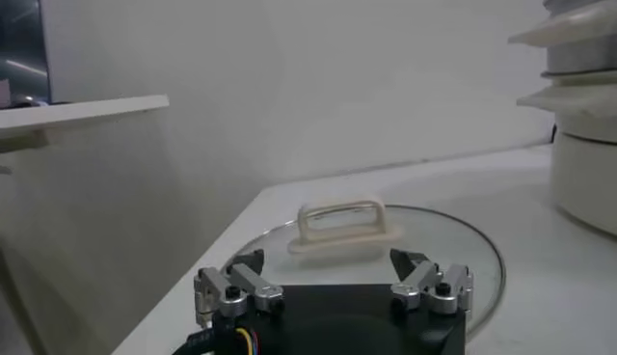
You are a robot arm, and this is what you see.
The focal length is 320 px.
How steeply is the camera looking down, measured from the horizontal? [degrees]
14 deg.
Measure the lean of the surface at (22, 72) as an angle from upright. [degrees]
23 deg.
